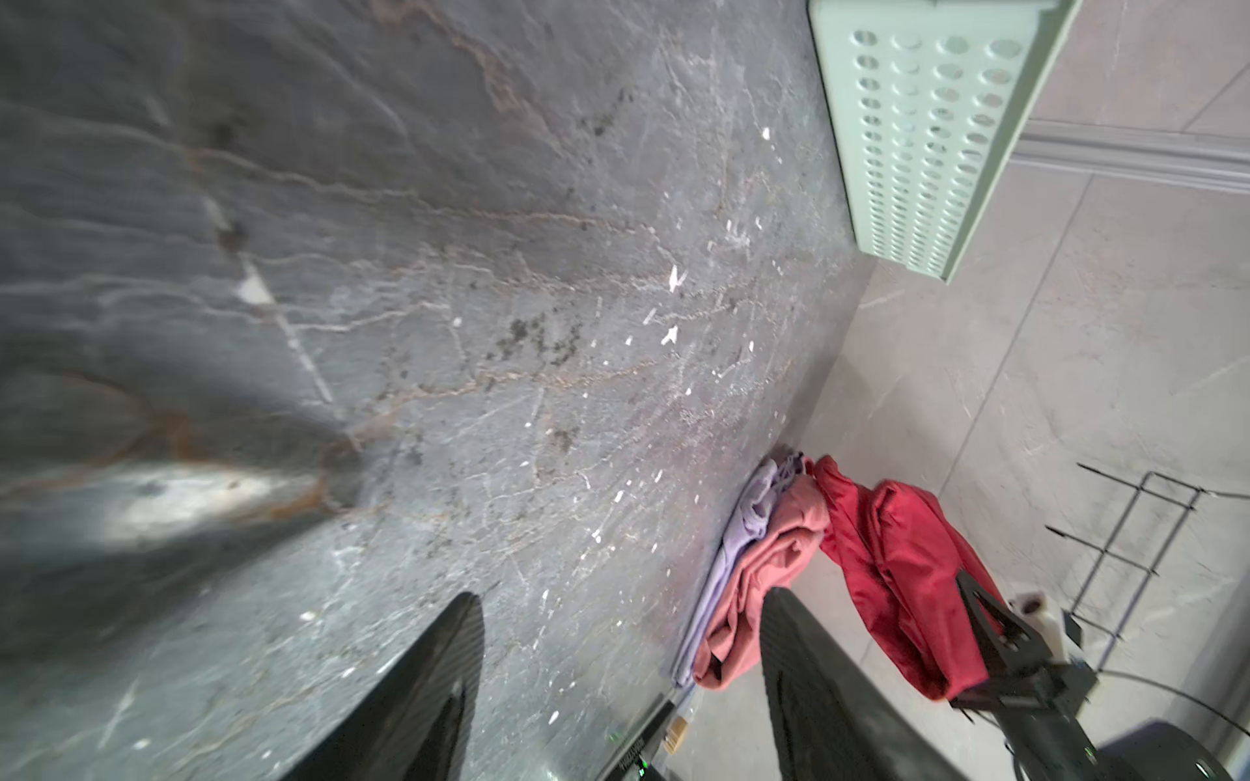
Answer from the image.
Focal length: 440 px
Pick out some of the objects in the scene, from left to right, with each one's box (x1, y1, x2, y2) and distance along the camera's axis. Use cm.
1. lavender cloth: [674, 451, 802, 688], 40.4 cm
2. pink cloth: [693, 474, 829, 690], 43.3 cm
3. light green plastic basket: [809, 0, 1079, 282], 18.6 cm

